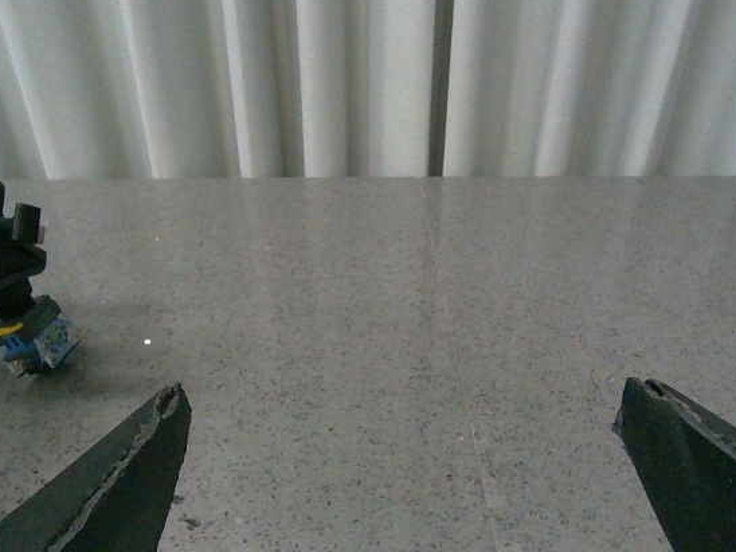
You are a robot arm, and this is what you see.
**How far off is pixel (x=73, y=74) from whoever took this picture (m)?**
Around 0.639 m

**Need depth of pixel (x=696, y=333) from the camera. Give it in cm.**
Around 40.3 cm

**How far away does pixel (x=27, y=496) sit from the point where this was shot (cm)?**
Around 26.5 cm

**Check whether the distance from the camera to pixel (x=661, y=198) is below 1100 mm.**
Yes

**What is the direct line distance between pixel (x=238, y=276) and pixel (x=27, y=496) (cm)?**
Around 24.0 cm

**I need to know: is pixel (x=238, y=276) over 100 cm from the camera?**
No

